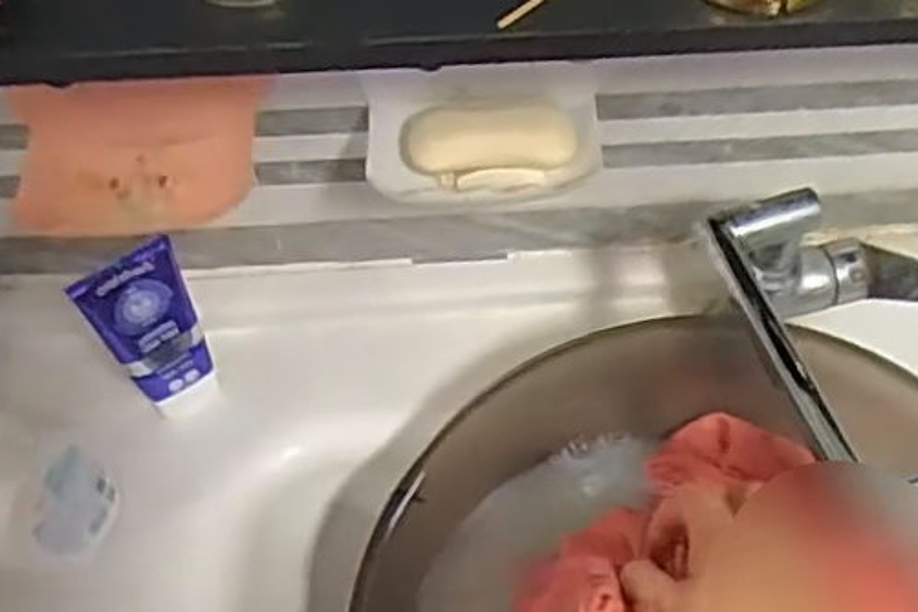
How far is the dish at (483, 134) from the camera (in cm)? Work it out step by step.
Opposite edges: (367, 142), (598, 128)
Real span ≈ 13.0 cm
Apparent span = √((598 − 367)² + (142 − 128)²) = 231 px
Focal length ≈ 1030 px
Distance from the camera = focal length × real span ÷ apparent span = 1030 × 13.0 ÷ 231 = 58.0 cm
